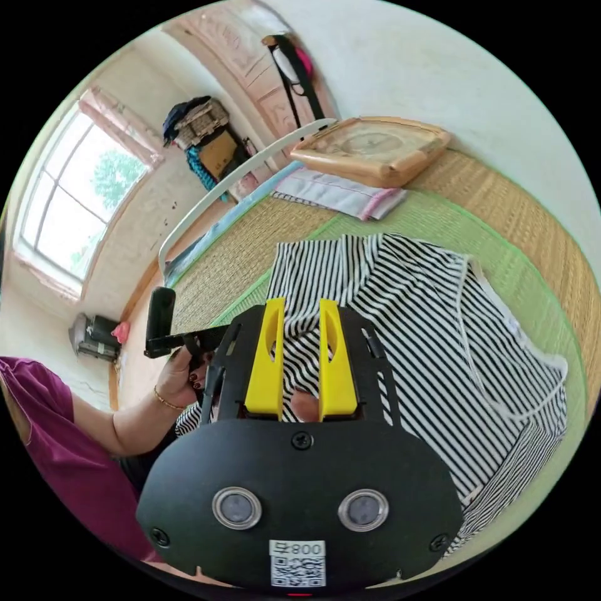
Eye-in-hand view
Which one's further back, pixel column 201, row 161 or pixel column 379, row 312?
pixel column 201, row 161
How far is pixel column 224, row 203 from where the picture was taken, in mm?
2165
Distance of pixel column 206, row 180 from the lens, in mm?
1588
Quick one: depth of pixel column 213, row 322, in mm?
385
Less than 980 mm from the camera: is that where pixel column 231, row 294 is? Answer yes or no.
yes
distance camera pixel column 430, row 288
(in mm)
224
